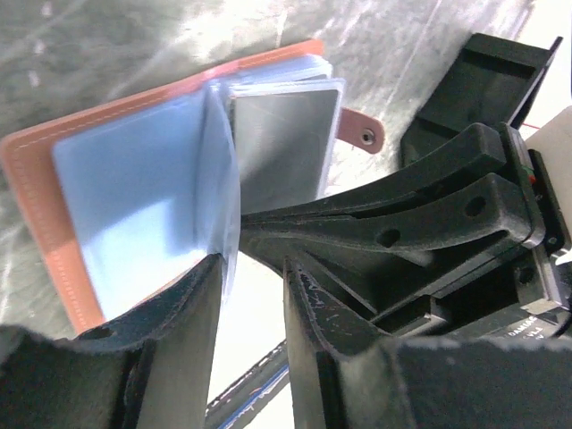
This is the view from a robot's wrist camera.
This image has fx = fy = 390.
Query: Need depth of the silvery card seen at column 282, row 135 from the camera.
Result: about 0.185m
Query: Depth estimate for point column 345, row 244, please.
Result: about 0.160m
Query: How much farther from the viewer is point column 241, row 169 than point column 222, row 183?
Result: about 0.027m
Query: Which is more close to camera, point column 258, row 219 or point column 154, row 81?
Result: point column 154, row 81
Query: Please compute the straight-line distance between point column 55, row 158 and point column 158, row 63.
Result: about 0.049m
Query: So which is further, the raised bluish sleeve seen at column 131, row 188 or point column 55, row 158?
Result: the raised bluish sleeve seen at column 131, row 188
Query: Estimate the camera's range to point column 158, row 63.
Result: about 0.138m
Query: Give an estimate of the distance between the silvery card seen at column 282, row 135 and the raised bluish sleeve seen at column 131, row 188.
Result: about 0.074m
